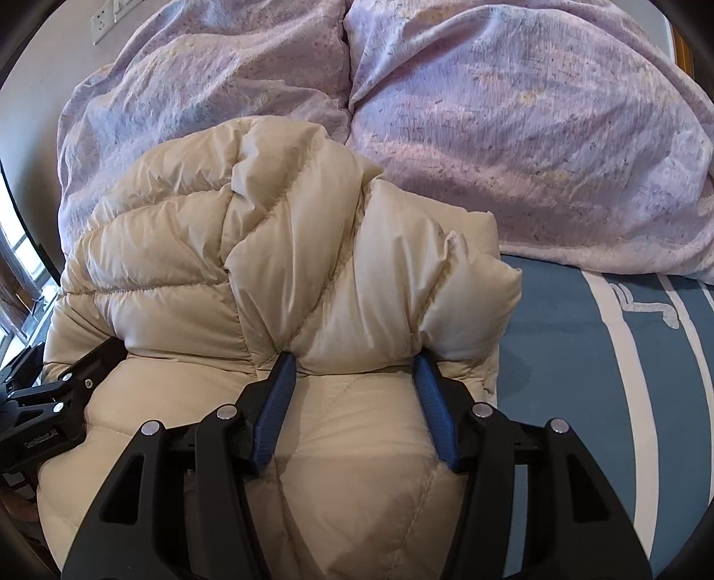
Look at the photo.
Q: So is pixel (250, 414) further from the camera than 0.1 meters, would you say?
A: no
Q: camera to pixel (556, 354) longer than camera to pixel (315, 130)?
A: yes
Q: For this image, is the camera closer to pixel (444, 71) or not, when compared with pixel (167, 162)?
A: no
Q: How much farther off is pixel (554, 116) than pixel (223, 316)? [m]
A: around 0.024 meters
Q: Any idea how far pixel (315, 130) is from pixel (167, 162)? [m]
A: around 0.077 meters
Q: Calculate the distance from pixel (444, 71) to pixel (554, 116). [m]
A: around 0.087 meters
